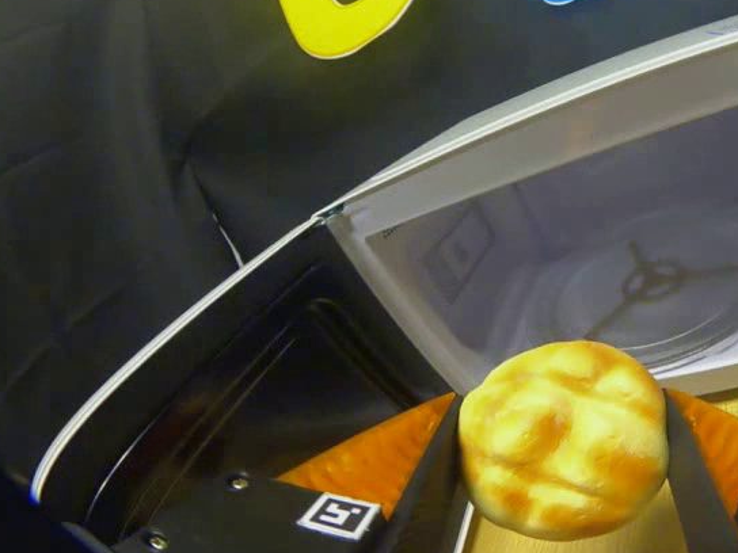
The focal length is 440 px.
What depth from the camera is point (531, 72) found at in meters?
0.441

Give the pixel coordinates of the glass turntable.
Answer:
(672, 290)

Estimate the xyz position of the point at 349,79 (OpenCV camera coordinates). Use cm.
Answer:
(-5.1, -31.6, 59.3)

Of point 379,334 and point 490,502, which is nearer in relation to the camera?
point 490,502

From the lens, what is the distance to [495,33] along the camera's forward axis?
17.23 inches

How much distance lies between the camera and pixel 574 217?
42.2 cm

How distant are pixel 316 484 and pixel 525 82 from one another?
51.3cm

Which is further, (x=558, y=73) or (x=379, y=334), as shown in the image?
(x=558, y=73)

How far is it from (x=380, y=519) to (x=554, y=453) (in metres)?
0.050

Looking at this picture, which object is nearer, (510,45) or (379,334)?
(379,334)

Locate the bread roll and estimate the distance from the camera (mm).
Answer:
[563, 438], 100 mm

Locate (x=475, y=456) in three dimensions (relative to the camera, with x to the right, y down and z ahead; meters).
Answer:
(0.024, 0.058, 0.113)

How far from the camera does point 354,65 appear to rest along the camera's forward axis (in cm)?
57.5

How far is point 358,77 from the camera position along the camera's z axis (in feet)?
1.914

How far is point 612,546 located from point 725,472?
6.46 inches

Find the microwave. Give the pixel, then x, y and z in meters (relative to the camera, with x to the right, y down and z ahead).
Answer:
(712, 194), at (0.304, -0.082, 0.305)

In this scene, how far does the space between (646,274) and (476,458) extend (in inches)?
10.37

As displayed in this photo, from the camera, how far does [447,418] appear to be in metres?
0.130

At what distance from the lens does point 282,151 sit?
73.5 cm

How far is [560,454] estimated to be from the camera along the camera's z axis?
0.098 m
